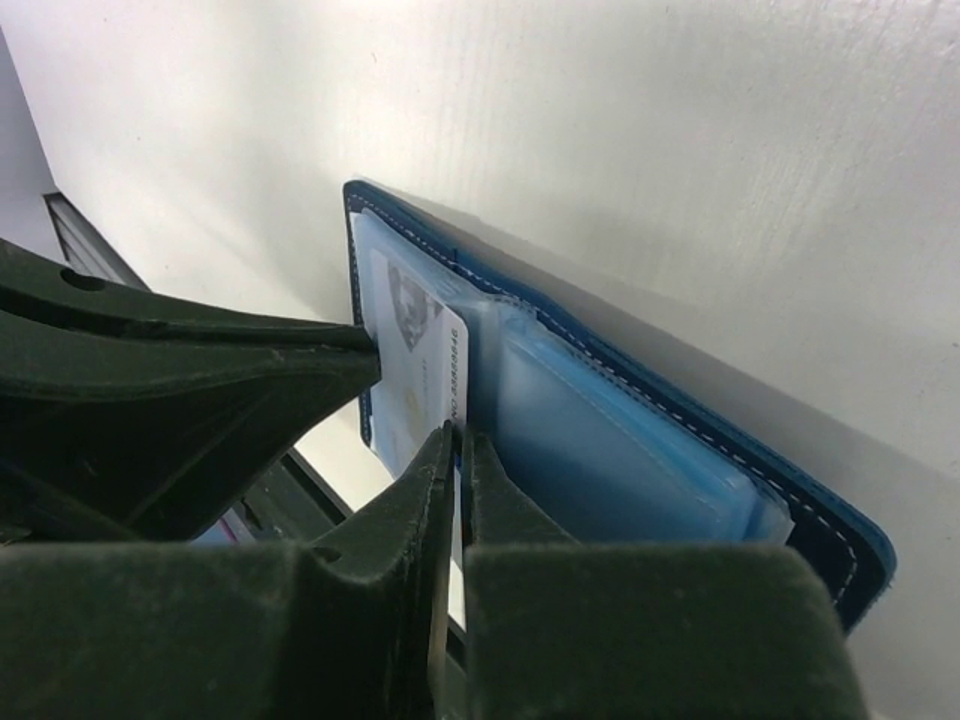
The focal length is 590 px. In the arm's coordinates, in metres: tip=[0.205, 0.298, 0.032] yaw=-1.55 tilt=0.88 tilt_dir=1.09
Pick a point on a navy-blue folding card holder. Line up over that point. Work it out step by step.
Navy-blue folding card holder: at (851, 554)
Going straight down, the gripper lands at: (510, 413)
Gap right in the picture ≈ 0.084 m
Gap up in the picture ≈ 0.015 m (as if seen from straight overhead; perspective puts the point's pixel below the landing spot)
Picture right, in the arm's axes = (cos(yaw), sin(yaw)) = (cos(-1.55), sin(-1.55)) = (0.021, -1.000)
Picture up, in the arm's axes = (-sin(yaw), cos(yaw)) = (1.000, 0.021)
Move = gap right × picture right + gap up × picture up = 0.084 × (0.021, -1.000) + 0.015 × (1.000, 0.021) = (0.017, -0.084) m
Target = tip + move = (0.205, 0.298) + (0.017, -0.084) = (0.222, 0.214) m
Distance to move = √(0.017² + (-0.084)²) = 0.086 m
Lined up before the move (within 0.02 m)? 0.086 ≥ 0.02, so no
